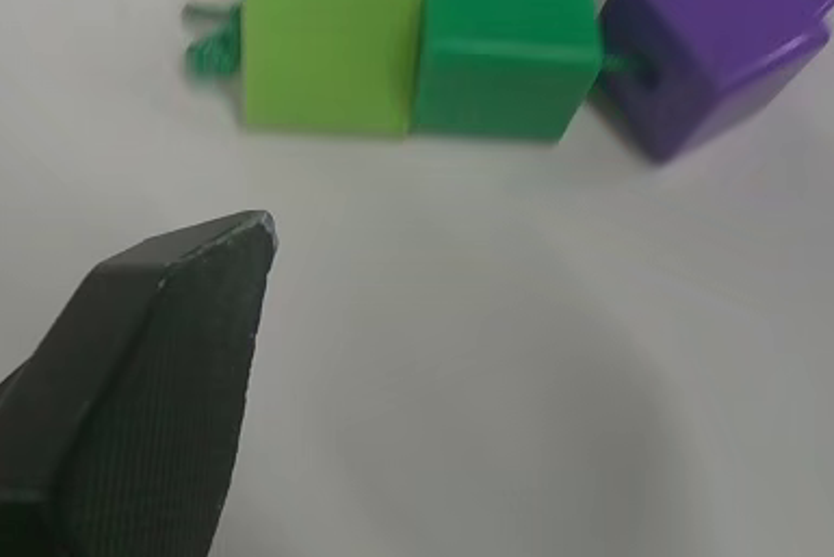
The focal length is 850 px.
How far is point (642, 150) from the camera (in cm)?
17.4
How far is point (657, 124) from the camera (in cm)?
16.5
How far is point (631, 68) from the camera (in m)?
0.16
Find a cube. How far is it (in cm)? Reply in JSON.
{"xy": [512, 37], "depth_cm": 14.5}
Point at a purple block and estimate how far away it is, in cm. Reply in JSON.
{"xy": [718, 29], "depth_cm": 15.2}
